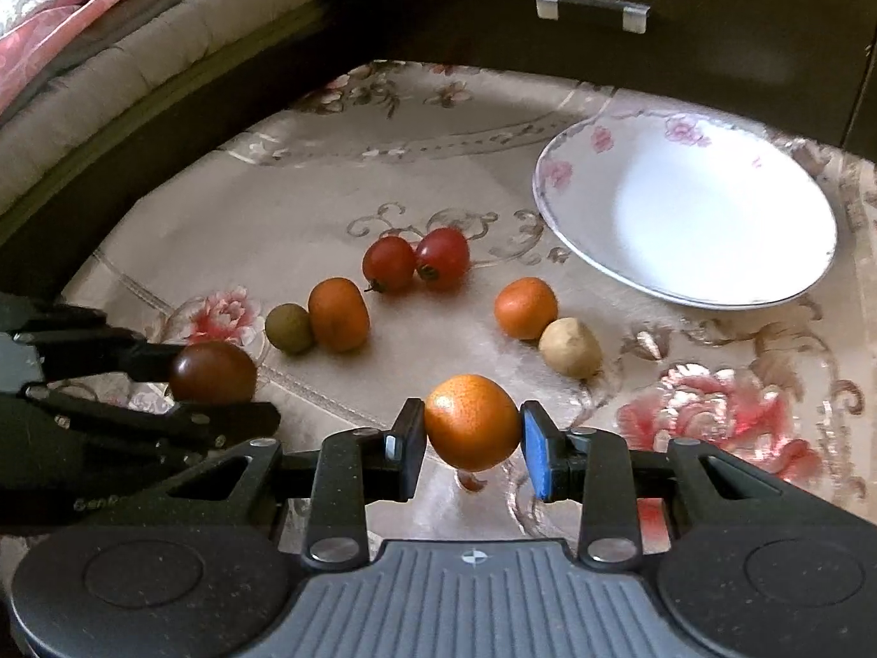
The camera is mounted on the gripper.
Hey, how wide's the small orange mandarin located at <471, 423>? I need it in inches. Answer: 1.0 in.
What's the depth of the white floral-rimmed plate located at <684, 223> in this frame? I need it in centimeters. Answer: 24.9 cm.
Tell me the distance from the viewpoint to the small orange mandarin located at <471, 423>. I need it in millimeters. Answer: 120 mm.
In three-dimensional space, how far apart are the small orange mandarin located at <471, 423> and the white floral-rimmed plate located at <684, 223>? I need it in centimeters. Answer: 19.1 cm.
